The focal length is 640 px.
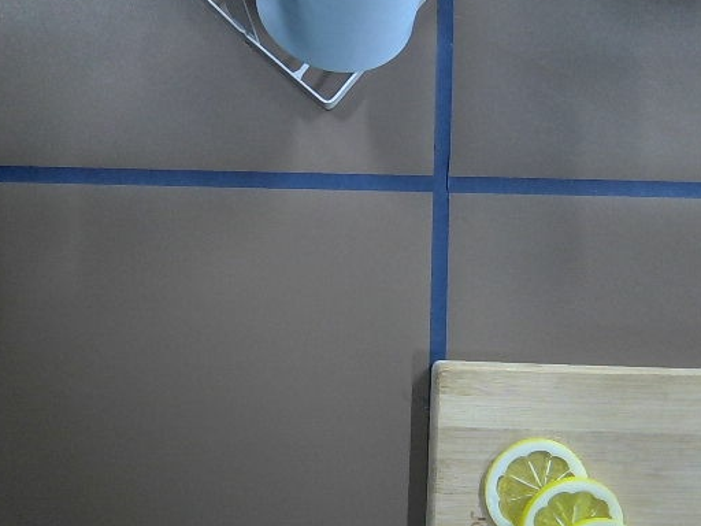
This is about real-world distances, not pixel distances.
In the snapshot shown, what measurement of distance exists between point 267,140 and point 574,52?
0.194 m

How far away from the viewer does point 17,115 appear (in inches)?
14.99

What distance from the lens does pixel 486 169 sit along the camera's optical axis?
15.25 inches

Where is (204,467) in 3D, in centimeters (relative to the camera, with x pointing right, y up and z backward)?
(-8.7, -12.2, -37.7)

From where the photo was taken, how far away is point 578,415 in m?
0.371

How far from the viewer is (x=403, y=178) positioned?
0.386 meters

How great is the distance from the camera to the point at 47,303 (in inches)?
14.87

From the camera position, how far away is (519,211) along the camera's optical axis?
387mm

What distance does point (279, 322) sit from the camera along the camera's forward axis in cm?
38.1

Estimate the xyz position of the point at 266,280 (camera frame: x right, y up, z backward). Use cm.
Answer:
(-5.1, -1.0, -38.2)

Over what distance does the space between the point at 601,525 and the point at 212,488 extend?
224mm

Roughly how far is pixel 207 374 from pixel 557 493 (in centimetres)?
21.3

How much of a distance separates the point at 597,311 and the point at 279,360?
0.633ft

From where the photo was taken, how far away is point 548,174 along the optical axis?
38.8 centimetres

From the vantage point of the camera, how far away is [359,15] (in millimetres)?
264

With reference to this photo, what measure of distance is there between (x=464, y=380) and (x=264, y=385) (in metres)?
0.118

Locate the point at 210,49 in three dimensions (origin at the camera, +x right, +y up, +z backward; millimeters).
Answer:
(-85, 129, -386)

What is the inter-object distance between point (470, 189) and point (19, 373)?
29.2 centimetres
